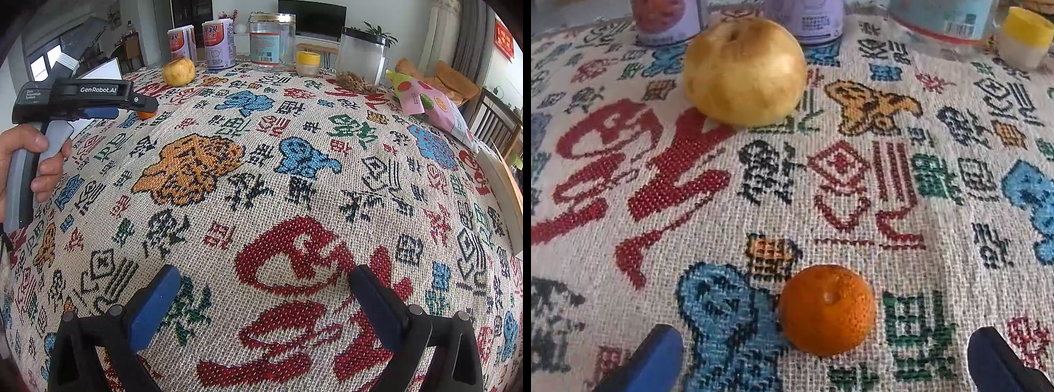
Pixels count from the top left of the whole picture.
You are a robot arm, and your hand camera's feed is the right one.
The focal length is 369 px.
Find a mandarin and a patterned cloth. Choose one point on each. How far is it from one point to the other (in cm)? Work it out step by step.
Mandarin: at (828, 310), depth ≈ 11.2 cm
Patterned cloth: at (889, 201), depth ≈ 16.4 cm
Gap in the image plane ≈ 4.6 cm
Depth gap = 16.4 - 11.2 = 5.2 cm
Total distance = √(gap in the image plane² + depth gap²) = √(4.6² + 5.2²) = 6.9 cm
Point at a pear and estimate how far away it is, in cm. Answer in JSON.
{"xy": [746, 70], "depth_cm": 15.5}
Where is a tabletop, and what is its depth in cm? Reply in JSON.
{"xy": [947, 201], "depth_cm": 16.6}
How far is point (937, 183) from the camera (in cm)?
17.3
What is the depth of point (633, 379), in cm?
7.8
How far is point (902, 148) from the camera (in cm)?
18.6
